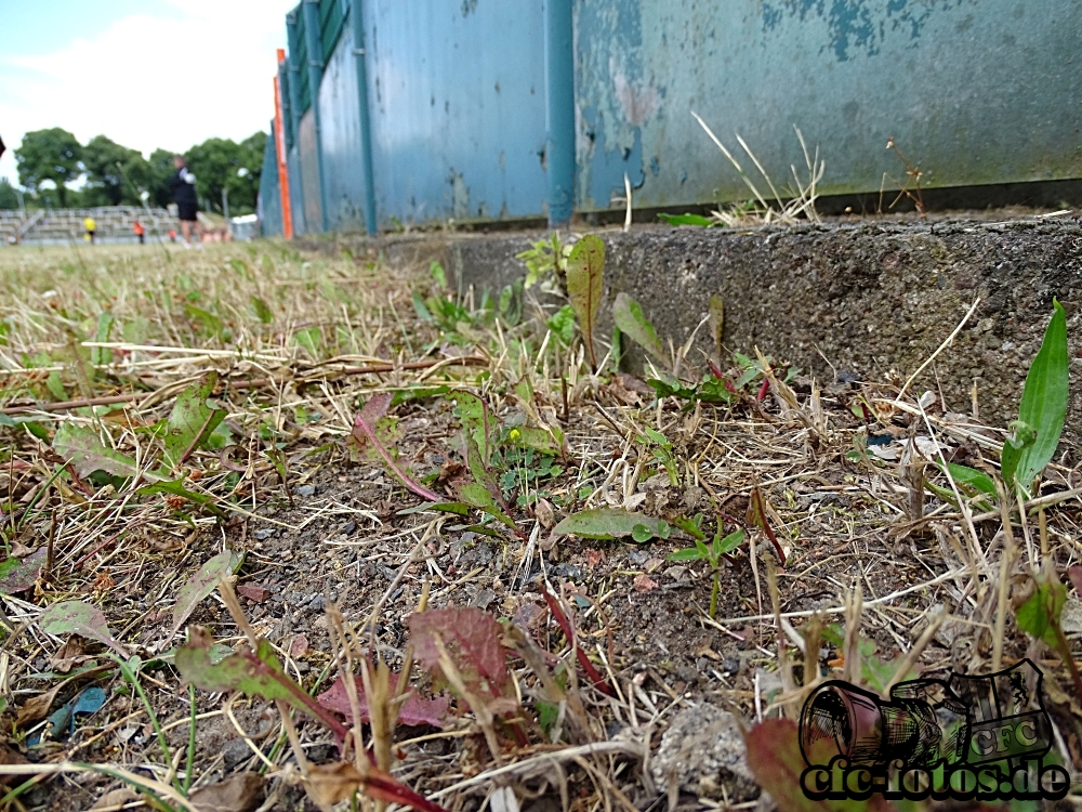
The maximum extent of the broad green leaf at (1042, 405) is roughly 8 centimetres.
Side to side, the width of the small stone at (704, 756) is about 3 centimetres.
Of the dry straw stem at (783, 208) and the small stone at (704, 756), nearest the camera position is the small stone.
